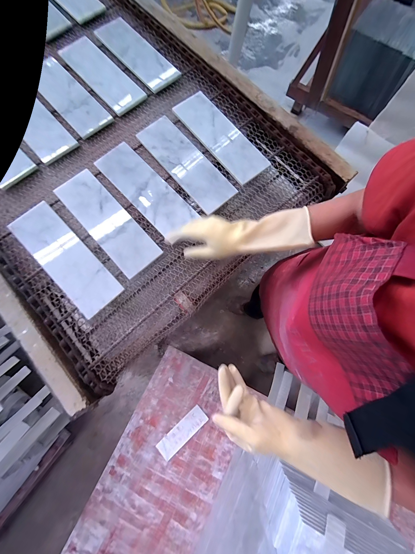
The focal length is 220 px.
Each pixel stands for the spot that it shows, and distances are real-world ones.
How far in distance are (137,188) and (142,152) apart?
0.442ft

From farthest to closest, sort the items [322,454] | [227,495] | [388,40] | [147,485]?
[388,40], [147,485], [227,495], [322,454]

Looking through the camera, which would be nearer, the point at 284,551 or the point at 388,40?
the point at 284,551

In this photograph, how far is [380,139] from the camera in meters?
1.28

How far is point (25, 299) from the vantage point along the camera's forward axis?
51.8cm

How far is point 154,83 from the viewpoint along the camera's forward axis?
0.68m

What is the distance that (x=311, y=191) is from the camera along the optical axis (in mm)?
609

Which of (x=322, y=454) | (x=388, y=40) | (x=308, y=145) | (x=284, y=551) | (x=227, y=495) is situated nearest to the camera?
(x=322, y=454)

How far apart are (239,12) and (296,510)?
2618 millimetres

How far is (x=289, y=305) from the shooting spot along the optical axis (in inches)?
15.09

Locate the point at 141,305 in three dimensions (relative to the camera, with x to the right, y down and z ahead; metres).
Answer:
(-0.158, 0.068, 0.522)

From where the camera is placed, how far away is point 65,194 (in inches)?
22.39

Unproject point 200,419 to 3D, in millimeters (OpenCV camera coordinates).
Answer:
(-31, 635, 976)

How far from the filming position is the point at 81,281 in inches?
20.51

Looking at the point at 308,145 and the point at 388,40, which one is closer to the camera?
the point at 308,145

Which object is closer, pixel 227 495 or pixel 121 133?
pixel 121 133

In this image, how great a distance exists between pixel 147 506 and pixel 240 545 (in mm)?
516

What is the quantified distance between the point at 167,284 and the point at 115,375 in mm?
244

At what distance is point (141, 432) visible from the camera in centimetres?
98.0

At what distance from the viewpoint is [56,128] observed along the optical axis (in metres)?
0.63

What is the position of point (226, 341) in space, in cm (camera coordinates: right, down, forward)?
(10.8, 36.1, 123.3)

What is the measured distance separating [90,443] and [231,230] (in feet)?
4.64

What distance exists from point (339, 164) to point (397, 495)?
27.51 inches
